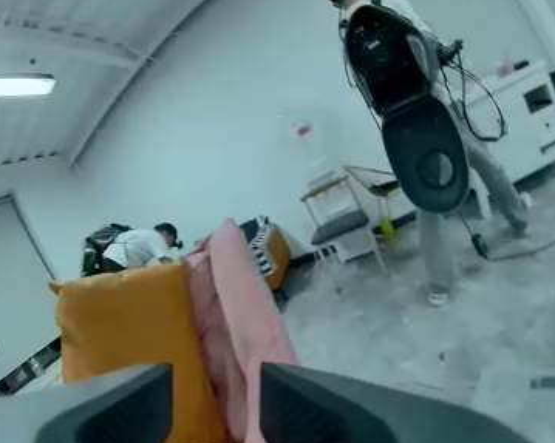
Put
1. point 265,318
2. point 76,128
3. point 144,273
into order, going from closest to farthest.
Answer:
point 265,318, point 144,273, point 76,128

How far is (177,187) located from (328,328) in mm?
2015

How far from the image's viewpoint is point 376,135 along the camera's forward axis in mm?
1851

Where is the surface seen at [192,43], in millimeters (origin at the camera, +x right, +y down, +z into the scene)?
(-708, -1741, 1867)

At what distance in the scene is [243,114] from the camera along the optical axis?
6.577 ft

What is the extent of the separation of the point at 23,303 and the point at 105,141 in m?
2.252

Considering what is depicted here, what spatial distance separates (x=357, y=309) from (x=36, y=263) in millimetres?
3358

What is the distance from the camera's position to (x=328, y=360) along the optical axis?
1.058m

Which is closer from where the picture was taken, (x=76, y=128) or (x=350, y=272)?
(x=350, y=272)

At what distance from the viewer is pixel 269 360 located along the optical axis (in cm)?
35.2

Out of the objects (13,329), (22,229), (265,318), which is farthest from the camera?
(22,229)

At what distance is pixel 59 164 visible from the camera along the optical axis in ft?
7.665

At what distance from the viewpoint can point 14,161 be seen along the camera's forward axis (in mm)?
1709

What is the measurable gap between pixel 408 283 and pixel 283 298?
947 mm

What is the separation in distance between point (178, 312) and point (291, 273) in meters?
1.831

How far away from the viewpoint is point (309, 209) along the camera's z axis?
1.839 metres

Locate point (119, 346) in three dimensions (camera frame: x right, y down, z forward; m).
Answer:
(-0.335, 0.276, 0.383)

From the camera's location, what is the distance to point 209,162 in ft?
7.226

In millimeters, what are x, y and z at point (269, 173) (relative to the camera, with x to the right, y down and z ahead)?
(-63, -436, 2124)

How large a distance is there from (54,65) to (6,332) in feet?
9.195

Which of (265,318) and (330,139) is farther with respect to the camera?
(330,139)

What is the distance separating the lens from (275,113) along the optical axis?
1.951m

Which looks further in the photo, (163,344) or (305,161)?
(305,161)
